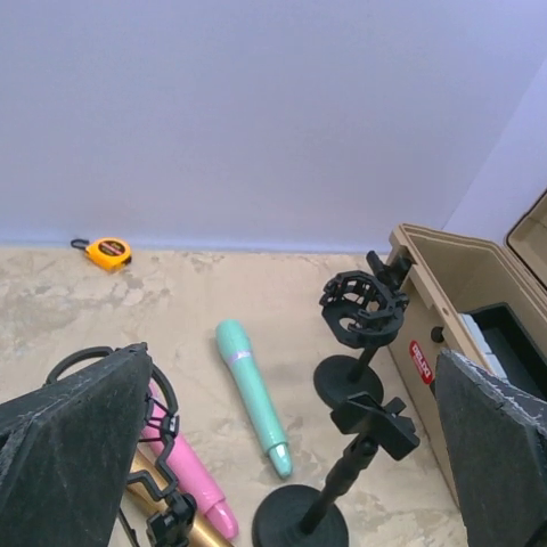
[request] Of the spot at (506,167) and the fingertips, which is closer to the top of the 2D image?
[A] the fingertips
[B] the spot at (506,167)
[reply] B
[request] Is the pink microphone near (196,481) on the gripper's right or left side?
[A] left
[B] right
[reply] A
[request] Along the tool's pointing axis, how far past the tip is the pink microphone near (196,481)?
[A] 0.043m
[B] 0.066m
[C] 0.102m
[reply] C
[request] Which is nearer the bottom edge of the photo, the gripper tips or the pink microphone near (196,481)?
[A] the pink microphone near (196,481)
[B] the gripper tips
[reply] A
